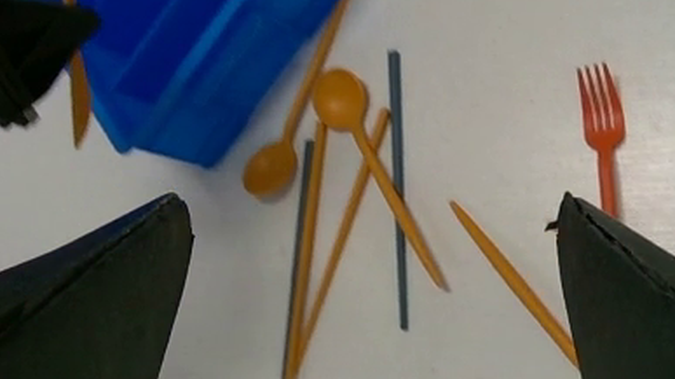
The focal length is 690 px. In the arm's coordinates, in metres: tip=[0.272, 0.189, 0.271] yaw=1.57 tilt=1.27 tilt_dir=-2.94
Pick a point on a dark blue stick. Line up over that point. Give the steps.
Dark blue stick: pixel (309, 145)
Spot straight below the gripper: (649, 304)
Gap right in the picture ≈ -0.225 m
Gap up in the picture ≈ 0.120 m
Picture right, in the arm's axes = (cos(yaw), sin(yaw)) = (cos(1.57), sin(1.57)) = (0.001, 1.000)
Picture up, in the arm's axes = (-sin(yaw), cos(yaw)) = (-1.000, 0.001)
Move = gap right × picture right + gap up × picture up = -0.225 × (0.001, 1.000) + 0.120 × (-1.000, 0.001) = (-0.120, -0.225) m
Target = tip + move = (0.272, 0.189) + (-0.120, -0.225) = (0.152, -0.036) m
Length of the move = √((-0.120)² + (-0.225)²) = 0.255 m
Lined up before moving (within 0.02 m)? 0.255 ≥ 0.02, so no
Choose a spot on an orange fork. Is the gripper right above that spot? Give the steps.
Orange fork: pixel (604, 123)
Spot straight below the gripper: (649, 304)
Gap right in the picture ≈ -0.013 m
Gap up in the picture ≈ 0.101 m
Picture right, in the arm's axes = (cos(yaw), sin(yaw)) = (cos(1.57), sin(1.57)) = (0.001, 1.000)
Picture up, in the arm's axes = (-sin(yaw), cos(yaw)) = (-1.000, 0.001)
Move = gap right × picture right + gap up × picture up = -0.013 × (0.001, 1.000) + 0.101 × (-1.000, 0.001) = (-0.101, -0.013) m
Target = tip + move = (0.272, 0.189) + (-0.101, -0.013) = (0.171, 0.176) m
Length of the move = √((-0.101)² + (-0.013)²) = 0.102 m
Lined up (within 0.02 m)? 0.102 ≥ 0.02, so no
